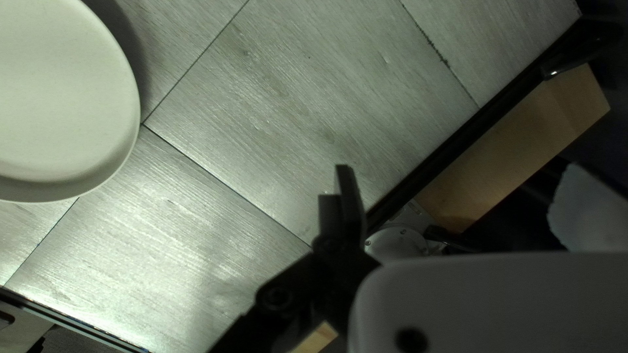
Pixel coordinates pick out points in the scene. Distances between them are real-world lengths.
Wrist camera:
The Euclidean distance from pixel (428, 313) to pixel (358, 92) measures 393 mm.
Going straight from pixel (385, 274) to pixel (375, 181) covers 428 mm.
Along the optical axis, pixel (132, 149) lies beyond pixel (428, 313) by 351 mm.
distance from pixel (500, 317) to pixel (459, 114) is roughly 454 mm
